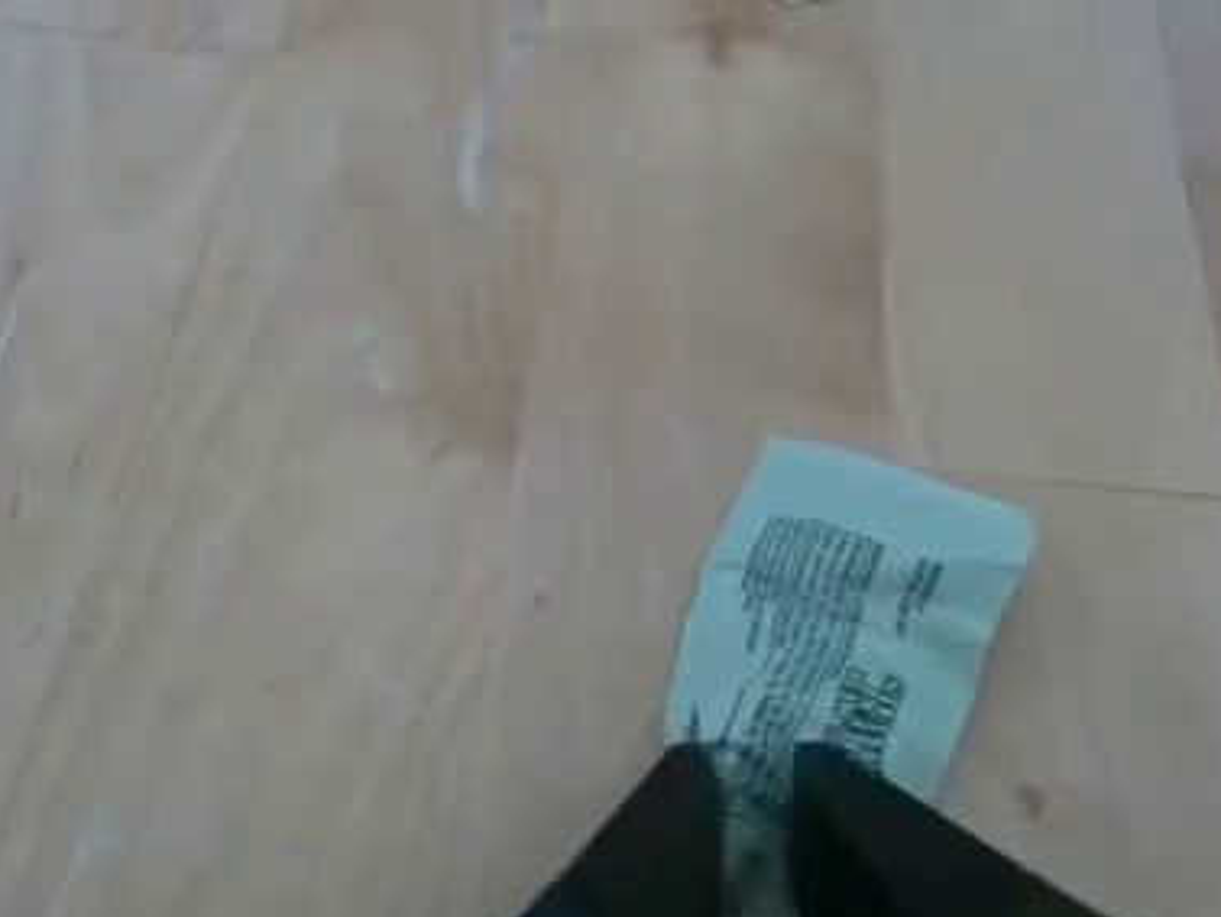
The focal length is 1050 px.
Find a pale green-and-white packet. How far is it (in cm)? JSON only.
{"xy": [859, 617], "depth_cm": 10.3}
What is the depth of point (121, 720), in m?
0.104
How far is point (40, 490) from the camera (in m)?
0.114
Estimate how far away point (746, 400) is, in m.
0.122
